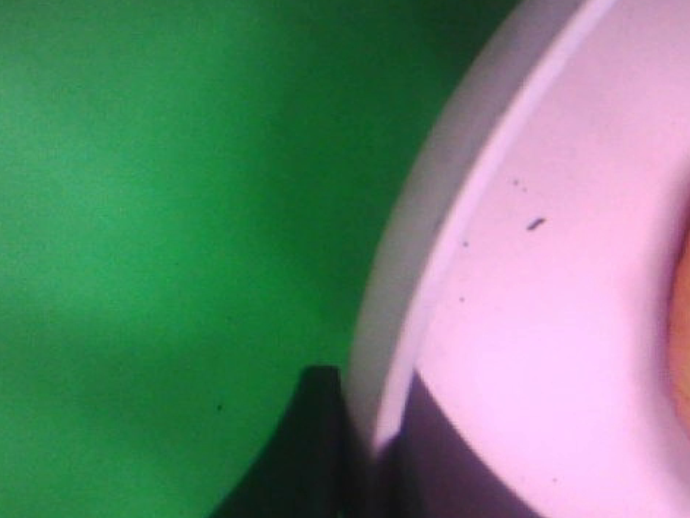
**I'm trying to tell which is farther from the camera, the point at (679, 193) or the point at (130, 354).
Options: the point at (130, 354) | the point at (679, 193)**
the point at (130, 354)

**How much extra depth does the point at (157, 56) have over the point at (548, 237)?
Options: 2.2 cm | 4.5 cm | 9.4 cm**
4.5 cm

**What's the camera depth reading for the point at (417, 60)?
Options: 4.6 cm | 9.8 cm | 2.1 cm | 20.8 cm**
20.8 cm

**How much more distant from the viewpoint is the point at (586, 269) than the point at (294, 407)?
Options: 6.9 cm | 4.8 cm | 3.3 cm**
3.3 cm

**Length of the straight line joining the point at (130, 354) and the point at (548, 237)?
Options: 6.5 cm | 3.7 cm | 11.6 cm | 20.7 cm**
11.6 cm

